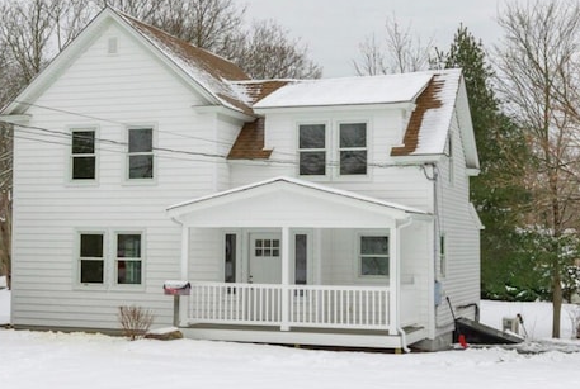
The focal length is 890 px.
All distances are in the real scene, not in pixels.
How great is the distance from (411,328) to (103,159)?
27.0 ft

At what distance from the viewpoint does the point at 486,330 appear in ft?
72.9

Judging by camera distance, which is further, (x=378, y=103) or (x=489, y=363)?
(x=378, y=103)

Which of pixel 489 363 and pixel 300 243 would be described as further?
pixel 300 243

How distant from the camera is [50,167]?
21.4 m

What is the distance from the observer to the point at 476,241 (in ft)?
88.0

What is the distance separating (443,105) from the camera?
68.5ft

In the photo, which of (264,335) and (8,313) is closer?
(264,335)

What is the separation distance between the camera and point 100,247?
21059mm

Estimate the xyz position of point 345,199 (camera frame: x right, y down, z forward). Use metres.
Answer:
(1.11, 0.10, 17.76)

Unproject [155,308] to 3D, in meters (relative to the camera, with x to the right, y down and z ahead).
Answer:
(-3.10, 2.63, 20.36)

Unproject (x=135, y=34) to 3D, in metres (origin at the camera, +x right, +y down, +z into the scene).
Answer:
(-3.62, -3.74, 20.53)

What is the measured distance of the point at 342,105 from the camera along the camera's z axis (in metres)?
20.0

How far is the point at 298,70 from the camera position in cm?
4701

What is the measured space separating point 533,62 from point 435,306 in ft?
33.6

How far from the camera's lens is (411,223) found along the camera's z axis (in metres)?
19.0

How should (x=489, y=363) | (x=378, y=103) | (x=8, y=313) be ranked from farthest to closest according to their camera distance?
(x=8, y=313) > (x=378, y=103) > (x=489, y=363)

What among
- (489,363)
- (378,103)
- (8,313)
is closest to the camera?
(489,363)

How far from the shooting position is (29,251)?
21.4 m

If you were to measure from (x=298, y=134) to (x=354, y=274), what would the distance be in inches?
139

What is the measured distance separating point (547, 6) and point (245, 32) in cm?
2010

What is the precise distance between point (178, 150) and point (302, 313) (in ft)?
15.5

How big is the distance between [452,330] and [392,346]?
4754 mm
